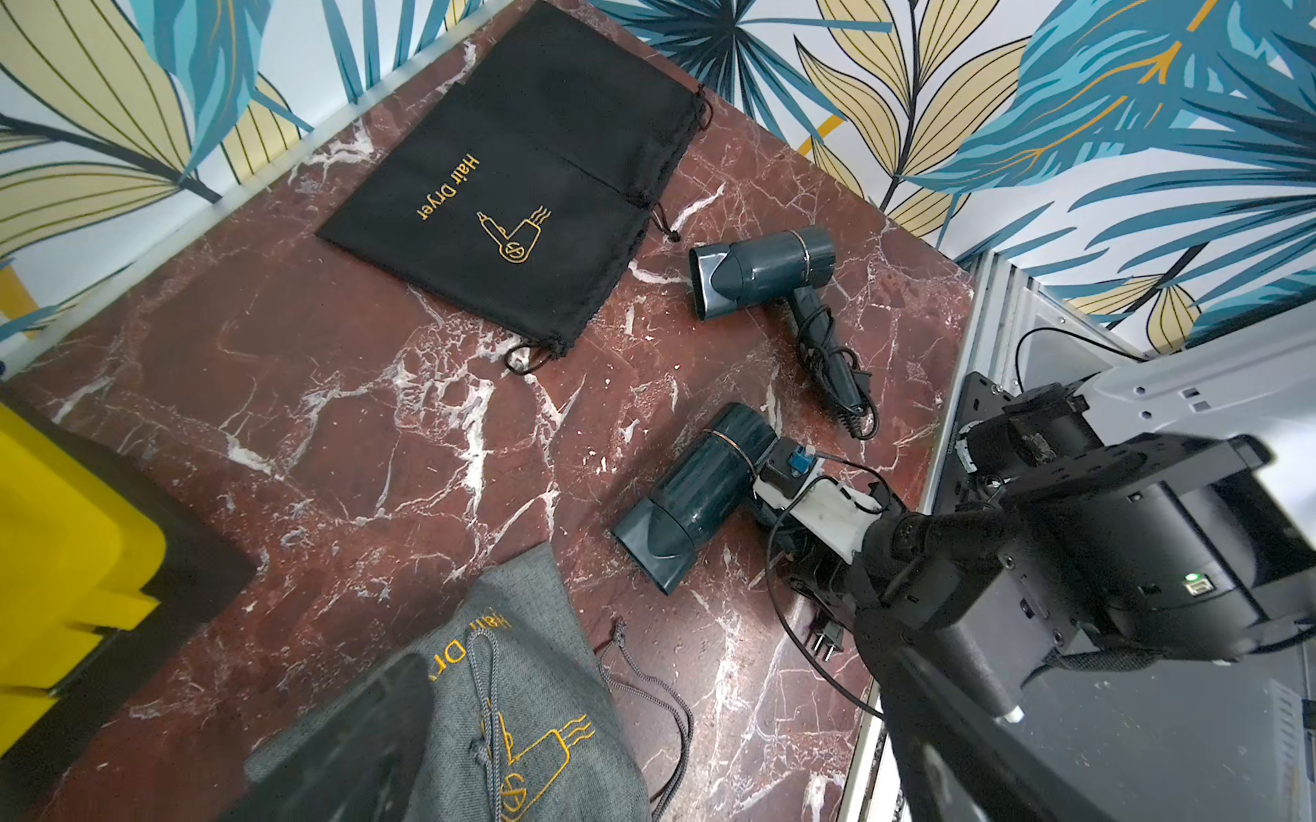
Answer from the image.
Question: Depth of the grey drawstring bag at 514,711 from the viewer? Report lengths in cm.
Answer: 28.8 centimeters

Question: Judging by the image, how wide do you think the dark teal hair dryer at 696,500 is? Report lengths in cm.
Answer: 6.0 centimeters

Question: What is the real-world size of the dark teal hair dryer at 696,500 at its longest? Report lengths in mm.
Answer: 157 millimeters

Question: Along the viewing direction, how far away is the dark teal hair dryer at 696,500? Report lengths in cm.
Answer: 37.4 centimeters

